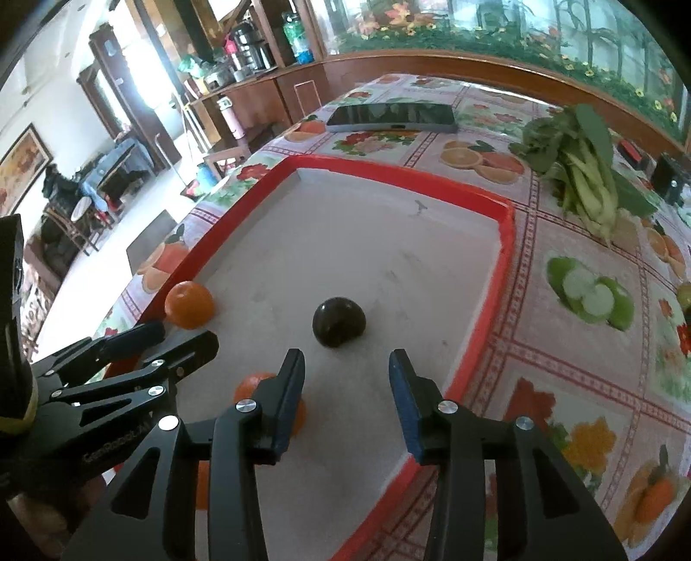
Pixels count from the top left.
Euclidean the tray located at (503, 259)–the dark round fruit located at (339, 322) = 9.4 centimeters
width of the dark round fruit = 2.9 centimeters
